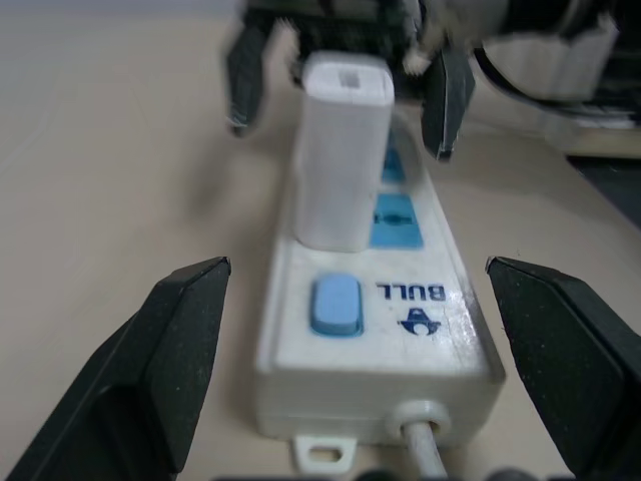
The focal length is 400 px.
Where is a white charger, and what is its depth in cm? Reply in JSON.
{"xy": [377, 351], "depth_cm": 9.7}
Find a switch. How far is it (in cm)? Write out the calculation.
Pixel: (337, 305)
Opposite edges: (312, 304), (361, 304)
Size in the image = 361 - 312 = 49 px
Actual size: about 1.3 cm
Depth = focal length * actual size / size in the image = 400 * 1.3 / 49 = 10.6 cm
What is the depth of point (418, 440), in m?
0.098
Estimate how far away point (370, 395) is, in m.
0.098
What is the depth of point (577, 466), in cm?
6.7
